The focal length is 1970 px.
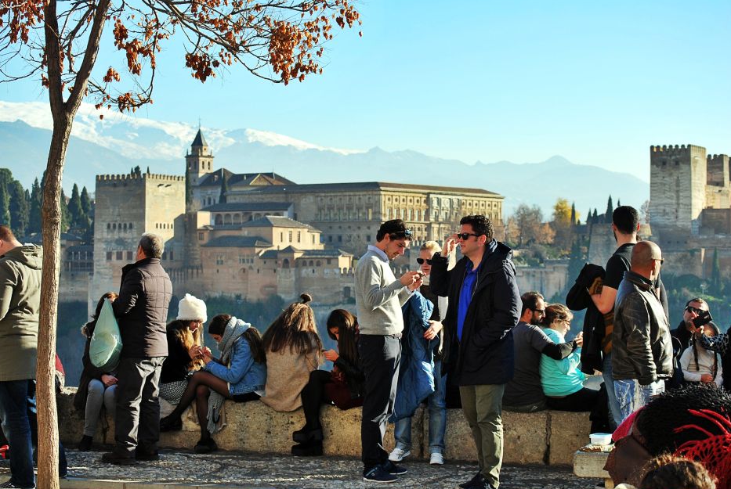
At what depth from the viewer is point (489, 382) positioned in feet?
31.7

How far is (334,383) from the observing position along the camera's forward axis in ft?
40.0

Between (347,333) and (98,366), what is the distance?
1.62m

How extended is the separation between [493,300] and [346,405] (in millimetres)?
2457

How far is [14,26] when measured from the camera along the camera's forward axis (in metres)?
8.66

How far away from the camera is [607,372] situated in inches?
406

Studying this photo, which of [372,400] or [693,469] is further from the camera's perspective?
[372,400]

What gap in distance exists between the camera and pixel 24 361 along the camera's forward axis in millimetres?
10440

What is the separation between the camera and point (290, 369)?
12256mm

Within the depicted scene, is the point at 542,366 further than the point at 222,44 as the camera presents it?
Yes

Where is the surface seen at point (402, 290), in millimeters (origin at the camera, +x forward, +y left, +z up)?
(11014, -206, -258)

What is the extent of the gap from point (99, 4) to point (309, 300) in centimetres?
445

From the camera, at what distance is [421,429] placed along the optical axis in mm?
11774

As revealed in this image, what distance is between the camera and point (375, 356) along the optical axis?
10765 millimetres

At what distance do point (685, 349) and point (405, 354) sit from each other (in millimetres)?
2415

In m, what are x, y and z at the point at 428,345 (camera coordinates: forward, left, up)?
(11.60, -0.37, -0.59)

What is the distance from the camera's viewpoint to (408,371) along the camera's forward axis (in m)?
11.5

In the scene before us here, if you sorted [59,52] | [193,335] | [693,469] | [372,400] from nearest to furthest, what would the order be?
[693,469]
[59,52]
[372,400]
[193,335]

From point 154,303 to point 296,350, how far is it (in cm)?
110

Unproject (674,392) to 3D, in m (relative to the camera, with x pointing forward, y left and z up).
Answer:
(5.69, -0.89, -0.43)

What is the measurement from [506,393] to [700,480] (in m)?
6.76

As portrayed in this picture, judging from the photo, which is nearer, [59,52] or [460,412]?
[59,52]

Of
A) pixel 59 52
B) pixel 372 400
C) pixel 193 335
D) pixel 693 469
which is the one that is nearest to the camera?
pixel 693 469
